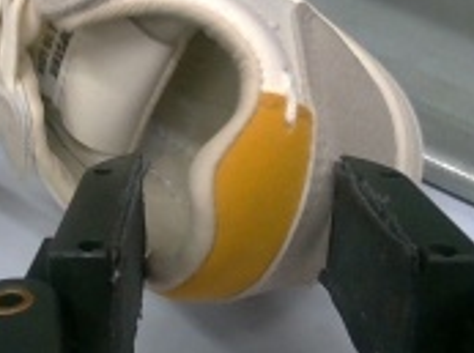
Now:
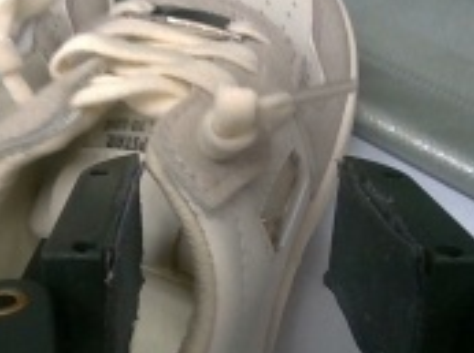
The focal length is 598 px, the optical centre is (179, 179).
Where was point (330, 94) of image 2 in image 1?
hidden
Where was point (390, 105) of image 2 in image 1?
hidden
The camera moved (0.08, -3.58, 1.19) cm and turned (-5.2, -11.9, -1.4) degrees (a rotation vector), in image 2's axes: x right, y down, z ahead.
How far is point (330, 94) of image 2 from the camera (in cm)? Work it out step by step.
Match in image 1: hidden, so can't triangulate
Estimated depth ≈ 14.0 cm
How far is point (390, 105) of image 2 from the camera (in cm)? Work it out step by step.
Match in image 1: hidden, so can't triangulate
Estimated depth ≈ 17.6 cm
